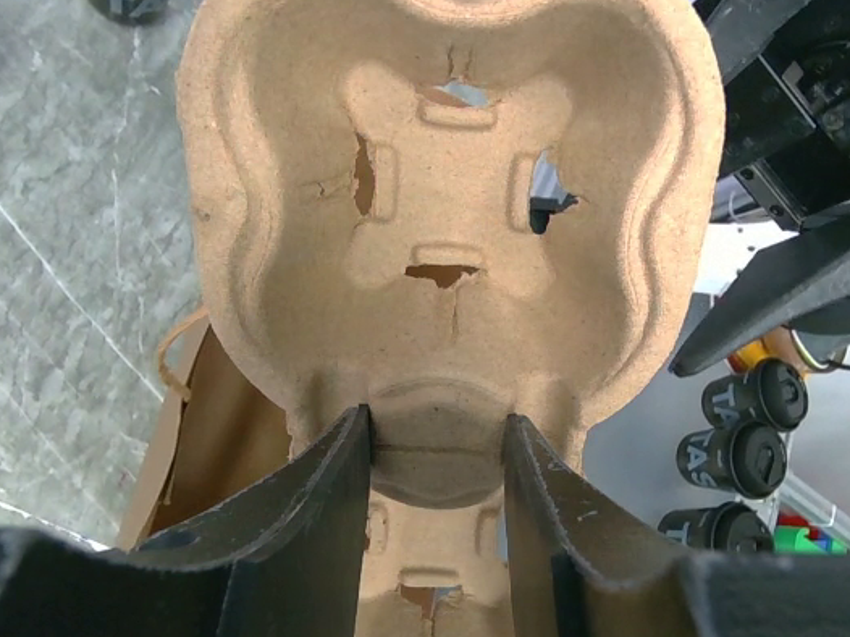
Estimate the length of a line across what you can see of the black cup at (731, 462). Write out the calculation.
Actual size ~ 7.5 cm
Opposite edges: (725, 490), (740, 424)
Apparent size = sqrt((740 - 725)**2 + (490 - 424)**2) = 68 px
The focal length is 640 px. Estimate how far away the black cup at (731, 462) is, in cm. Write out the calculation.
Depth = focal length * actual size / apparent size = 640 * 7.5 / 68 = 70.6 cm
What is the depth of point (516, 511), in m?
0.110
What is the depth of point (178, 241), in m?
0.527
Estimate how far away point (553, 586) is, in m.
0.063
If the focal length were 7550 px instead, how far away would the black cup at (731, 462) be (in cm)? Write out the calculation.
Depth = focal length * actual size / apparent size = 7550 * 7.5 / 68 = 832.7 cm
